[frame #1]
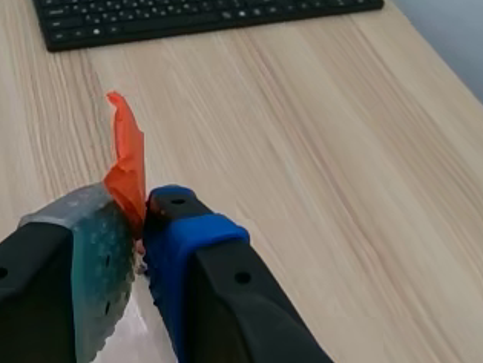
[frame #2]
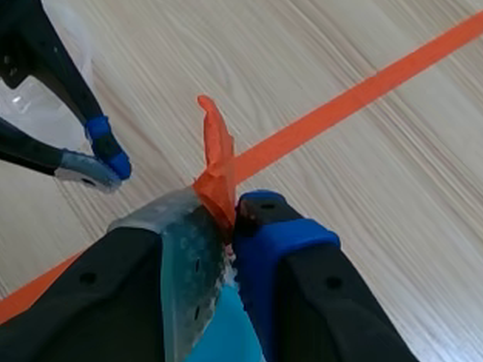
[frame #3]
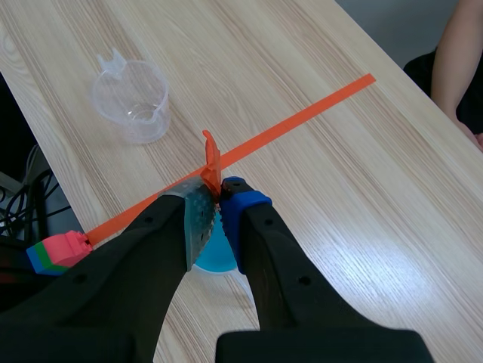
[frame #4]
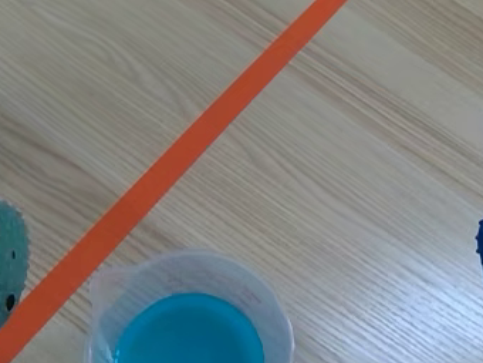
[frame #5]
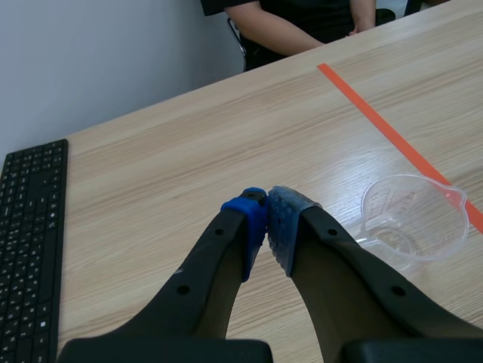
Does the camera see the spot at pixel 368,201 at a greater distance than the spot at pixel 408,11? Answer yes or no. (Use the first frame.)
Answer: No
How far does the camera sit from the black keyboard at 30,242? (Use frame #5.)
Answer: 43.1cm
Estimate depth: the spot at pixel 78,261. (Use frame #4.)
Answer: 35.4cm
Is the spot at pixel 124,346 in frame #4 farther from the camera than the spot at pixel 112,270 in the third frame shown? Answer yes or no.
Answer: Yes
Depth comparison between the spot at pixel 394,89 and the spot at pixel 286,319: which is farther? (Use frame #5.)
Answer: The spot at pixel 394,89
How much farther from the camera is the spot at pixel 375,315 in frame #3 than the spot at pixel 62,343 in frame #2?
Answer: 32.0cm
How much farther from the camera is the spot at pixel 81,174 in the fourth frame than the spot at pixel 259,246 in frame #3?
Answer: 29.6cm
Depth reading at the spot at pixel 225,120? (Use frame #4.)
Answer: 40.8cm
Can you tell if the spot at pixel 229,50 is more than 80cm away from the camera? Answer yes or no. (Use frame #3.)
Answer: No
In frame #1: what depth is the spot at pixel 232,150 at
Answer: 57.3cm
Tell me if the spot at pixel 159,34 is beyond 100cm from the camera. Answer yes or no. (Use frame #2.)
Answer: No
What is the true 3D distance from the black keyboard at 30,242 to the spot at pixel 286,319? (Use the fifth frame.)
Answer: 38.1cm
